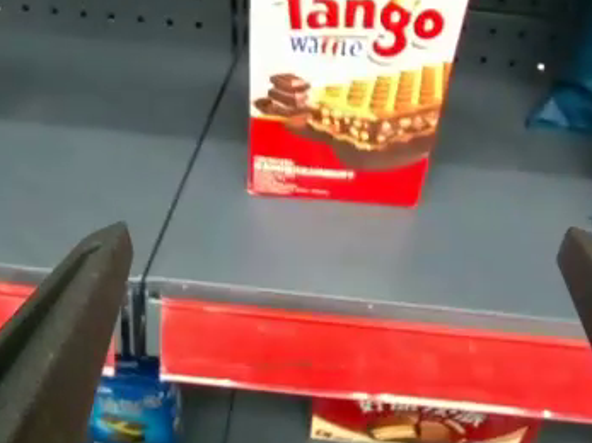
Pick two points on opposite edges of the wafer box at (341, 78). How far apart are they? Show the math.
Actual span ≈ 10.3 cm
Edge pixels: (250, 78), (450, 80)
Apparent span = √((450 − 250)² + (80 − 78)²) = 200 px
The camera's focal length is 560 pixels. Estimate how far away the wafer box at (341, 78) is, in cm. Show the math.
Depth = focal length × actual span ÷ apparent span = 560 × 10.3 ÷ 200 = 28.8 cm
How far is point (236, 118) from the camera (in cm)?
39.4
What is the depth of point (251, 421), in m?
0.677
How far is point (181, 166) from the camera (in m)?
0.344
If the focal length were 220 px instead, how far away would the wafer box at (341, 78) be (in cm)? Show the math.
Depth = focal length × actual span ÷ apparent span = 220 × 10.3 ÷ 200 = 11.3 cm
